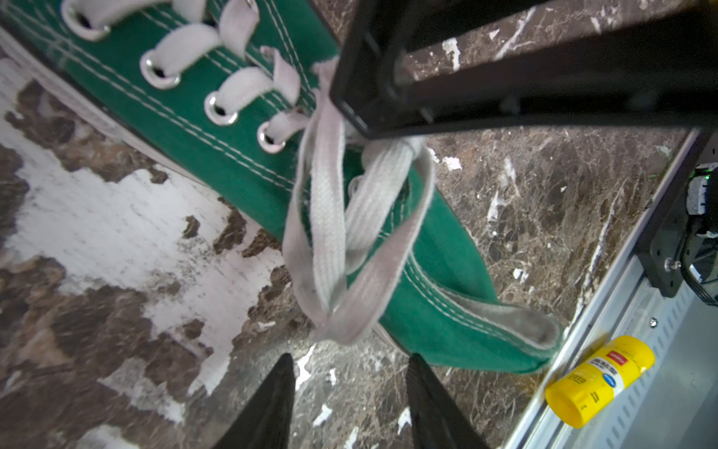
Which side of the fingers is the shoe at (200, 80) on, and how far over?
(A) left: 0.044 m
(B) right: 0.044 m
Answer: (A) left: 0.044 m
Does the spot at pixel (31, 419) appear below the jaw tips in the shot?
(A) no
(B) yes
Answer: (B) yes
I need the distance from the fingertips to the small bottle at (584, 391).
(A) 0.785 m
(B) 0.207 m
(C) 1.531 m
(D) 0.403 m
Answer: (B) 0.207 m
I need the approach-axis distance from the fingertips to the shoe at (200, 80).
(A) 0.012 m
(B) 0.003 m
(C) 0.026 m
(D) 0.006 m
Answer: (C) 0.026 m
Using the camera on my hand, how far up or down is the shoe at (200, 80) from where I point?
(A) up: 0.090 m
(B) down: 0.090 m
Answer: (A) up: 0.090 m
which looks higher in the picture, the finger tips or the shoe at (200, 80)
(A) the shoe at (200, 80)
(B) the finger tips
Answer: (A) the shoe at (200, 80)
